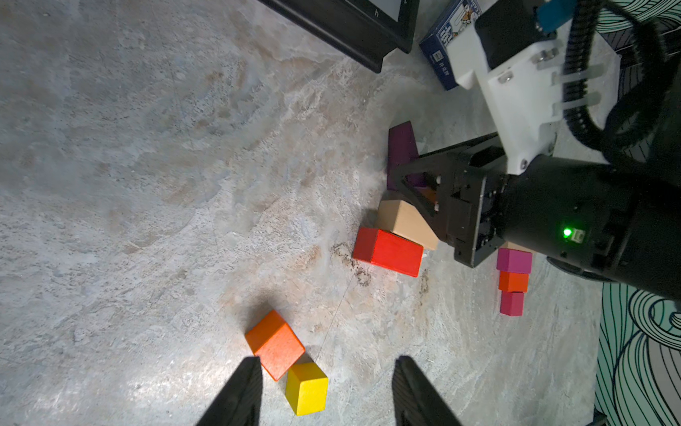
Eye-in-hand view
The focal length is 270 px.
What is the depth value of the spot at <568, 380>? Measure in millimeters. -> 505 millimeters
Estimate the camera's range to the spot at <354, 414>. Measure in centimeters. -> 26.0 centimeters
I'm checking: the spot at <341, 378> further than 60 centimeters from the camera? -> No
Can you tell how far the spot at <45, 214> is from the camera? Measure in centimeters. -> 14.4 centimeters
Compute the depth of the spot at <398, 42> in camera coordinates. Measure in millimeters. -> 228 millimeters
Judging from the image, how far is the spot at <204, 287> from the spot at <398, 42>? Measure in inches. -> 9.3 inches
